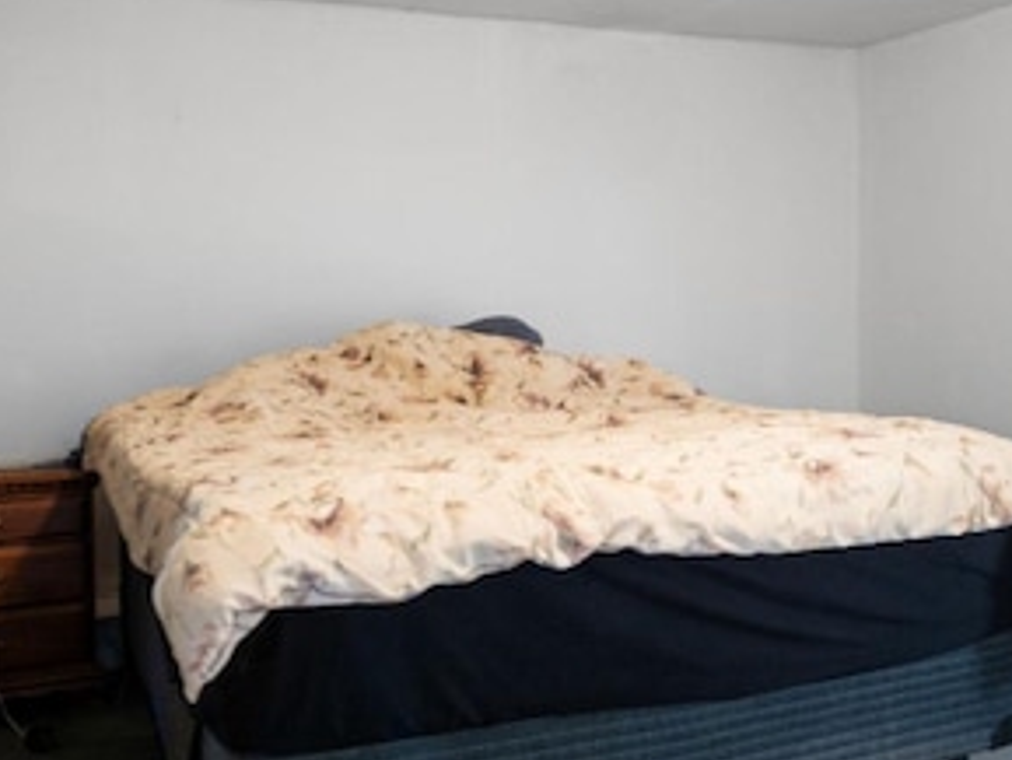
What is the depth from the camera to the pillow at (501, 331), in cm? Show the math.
Edges: (457, 324), (543, 343)
Actual size parallel to the image plane ≈ 31.9 cm
Size in the image = √((543 − 457)² + (343 − 324)²) = 88 px
Focal length ≈ 1180 px
Depth = focal length × actual size ÷ size in the image = 1180 × 31.9 ÷ 88 = 427.8 cm
